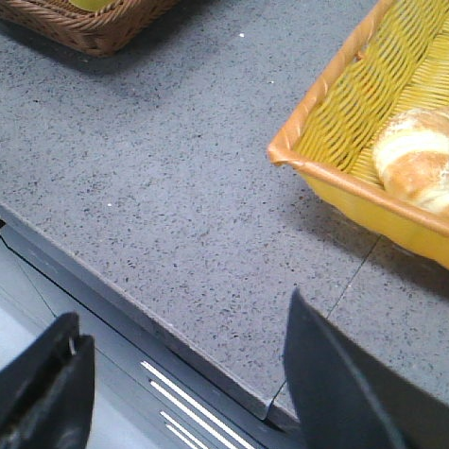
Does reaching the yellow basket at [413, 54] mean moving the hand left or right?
right

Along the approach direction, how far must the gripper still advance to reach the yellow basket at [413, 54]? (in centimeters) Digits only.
34

